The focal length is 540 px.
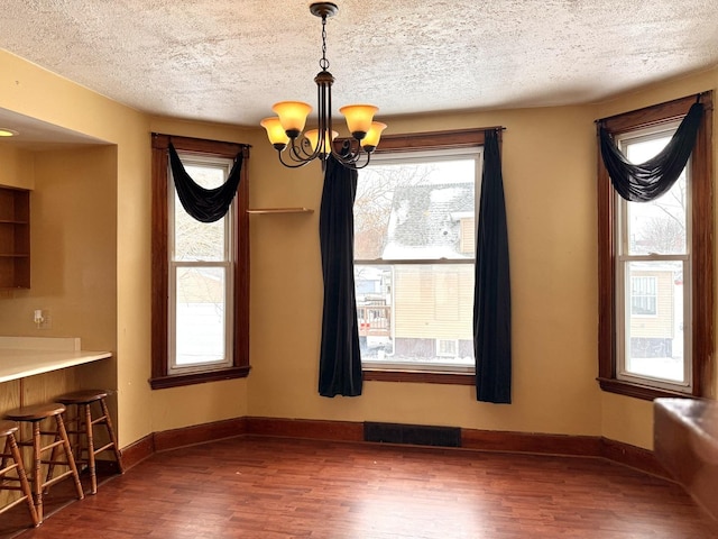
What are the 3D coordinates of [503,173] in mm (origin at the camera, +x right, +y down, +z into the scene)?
(1163, -774, 4387)

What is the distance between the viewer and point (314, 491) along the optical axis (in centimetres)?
362

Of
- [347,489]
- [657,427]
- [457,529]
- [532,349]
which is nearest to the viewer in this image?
[657,427]

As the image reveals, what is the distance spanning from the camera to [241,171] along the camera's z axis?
4797 millimetres

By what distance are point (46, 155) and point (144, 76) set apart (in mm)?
1214

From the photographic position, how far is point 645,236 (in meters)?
3.94

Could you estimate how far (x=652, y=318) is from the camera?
3904 mm

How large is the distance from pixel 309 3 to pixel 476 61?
1222 mm

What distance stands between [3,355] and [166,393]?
3.93ft

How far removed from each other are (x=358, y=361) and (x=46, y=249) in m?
2.60

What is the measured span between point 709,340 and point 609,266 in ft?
2.75

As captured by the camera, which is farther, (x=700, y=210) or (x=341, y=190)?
(x=341, y=190)

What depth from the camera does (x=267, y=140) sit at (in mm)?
4852

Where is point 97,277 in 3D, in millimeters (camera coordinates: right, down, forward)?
(-1962, 63, 4074)

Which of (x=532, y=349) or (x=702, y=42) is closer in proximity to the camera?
(x=702, y=42)

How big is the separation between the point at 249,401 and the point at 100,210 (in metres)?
2.07

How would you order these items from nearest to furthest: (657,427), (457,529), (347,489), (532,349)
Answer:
1. (657,427)
2. (457,529)
3. (347,489)
4. (532,349)

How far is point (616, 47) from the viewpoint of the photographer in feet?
10.3

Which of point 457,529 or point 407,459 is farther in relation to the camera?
point 407,459

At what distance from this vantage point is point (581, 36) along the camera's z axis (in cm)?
297

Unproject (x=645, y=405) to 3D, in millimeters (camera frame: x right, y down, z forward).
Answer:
(2058, 979, 3906)

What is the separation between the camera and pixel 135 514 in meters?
3.29

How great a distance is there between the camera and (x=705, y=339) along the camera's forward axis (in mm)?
3551
